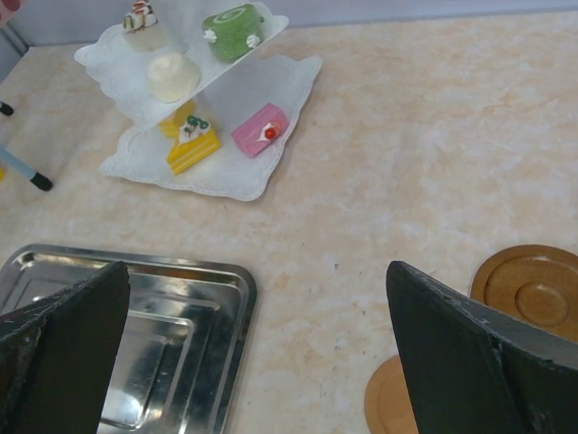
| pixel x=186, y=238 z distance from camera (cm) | 51 |
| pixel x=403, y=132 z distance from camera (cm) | 52 |
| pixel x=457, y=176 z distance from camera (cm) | 47 |
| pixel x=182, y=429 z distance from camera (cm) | 39 |
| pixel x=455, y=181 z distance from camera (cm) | 47 |
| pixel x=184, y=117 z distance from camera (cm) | 59 |
